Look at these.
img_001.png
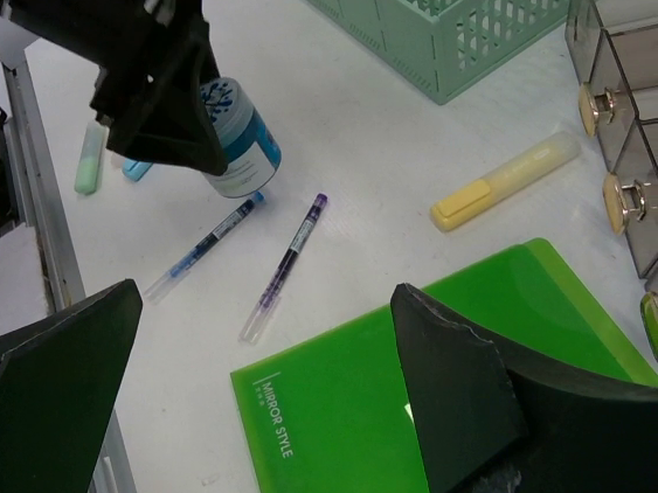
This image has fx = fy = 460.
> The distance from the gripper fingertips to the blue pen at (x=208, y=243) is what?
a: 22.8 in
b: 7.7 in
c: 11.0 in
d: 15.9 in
c
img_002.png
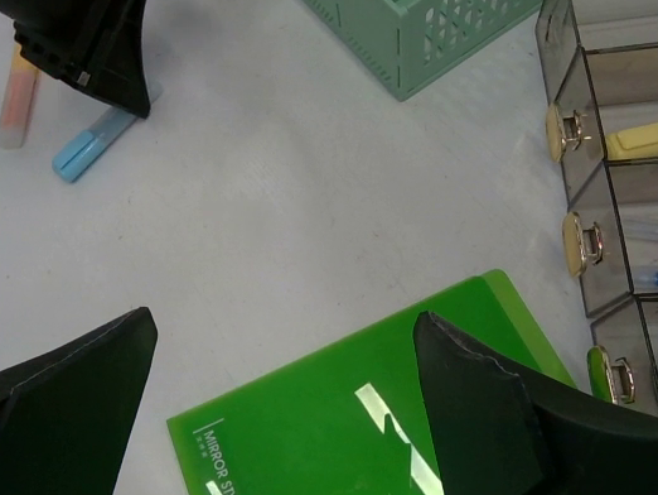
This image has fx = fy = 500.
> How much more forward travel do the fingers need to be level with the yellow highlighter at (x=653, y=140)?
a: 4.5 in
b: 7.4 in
b
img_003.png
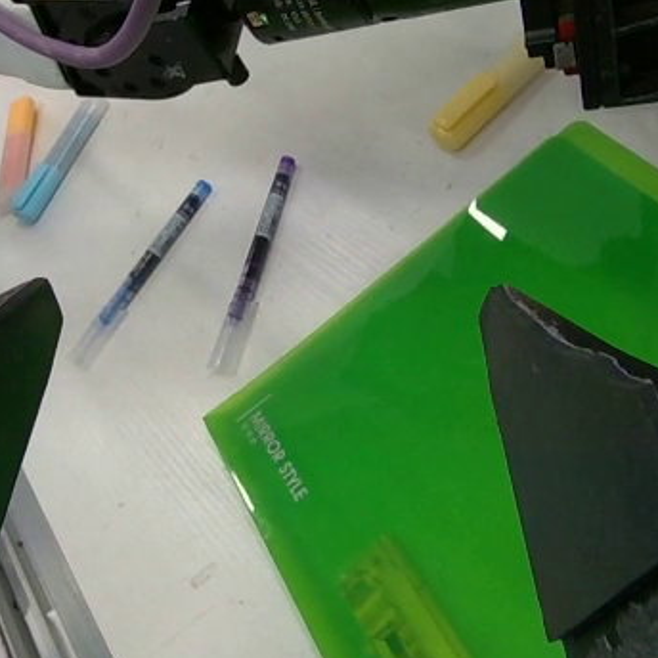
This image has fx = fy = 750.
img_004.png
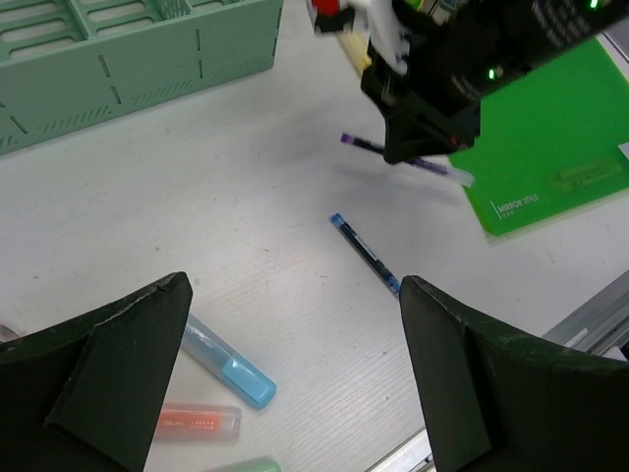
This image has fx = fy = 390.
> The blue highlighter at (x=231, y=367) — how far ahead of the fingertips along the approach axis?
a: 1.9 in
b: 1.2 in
b
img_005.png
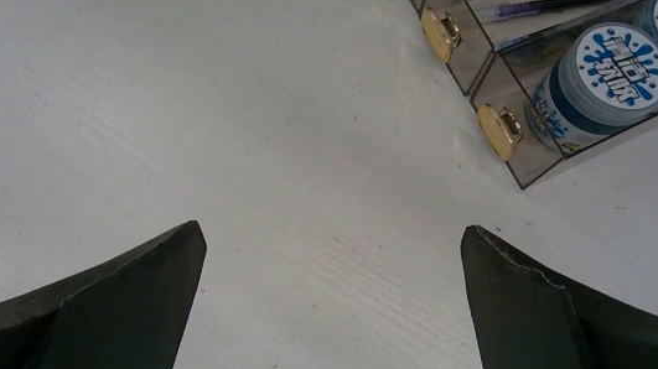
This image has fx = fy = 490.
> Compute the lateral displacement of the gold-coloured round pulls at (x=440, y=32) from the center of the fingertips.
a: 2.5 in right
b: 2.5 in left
a
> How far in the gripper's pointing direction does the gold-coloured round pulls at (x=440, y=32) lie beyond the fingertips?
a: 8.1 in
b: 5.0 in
a
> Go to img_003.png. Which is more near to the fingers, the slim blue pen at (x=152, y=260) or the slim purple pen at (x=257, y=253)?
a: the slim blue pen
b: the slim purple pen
b
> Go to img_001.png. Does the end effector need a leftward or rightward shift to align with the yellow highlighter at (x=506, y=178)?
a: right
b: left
a
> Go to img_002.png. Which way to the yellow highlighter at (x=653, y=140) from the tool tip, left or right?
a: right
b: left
a
